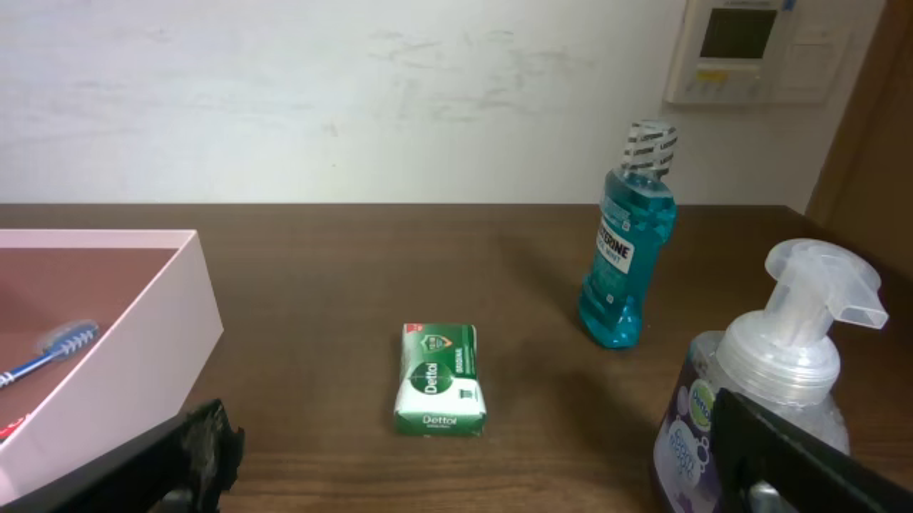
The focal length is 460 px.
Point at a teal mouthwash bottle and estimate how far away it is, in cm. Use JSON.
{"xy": [638, 204], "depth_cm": 32.8}
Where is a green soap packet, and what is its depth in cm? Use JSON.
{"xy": [438, 408], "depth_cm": 28.5}
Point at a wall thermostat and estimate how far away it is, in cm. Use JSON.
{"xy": [736, 37], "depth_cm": 55.1}
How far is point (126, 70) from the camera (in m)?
0.520
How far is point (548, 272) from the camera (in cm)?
48.6
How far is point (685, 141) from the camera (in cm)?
62.2
